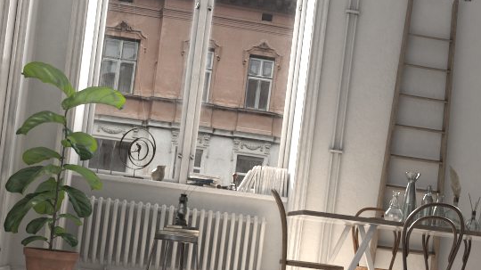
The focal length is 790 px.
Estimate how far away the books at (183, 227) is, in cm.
614.1
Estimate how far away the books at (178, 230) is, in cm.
614.0
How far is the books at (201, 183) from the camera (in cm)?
670.5
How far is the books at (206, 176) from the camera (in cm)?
671.6
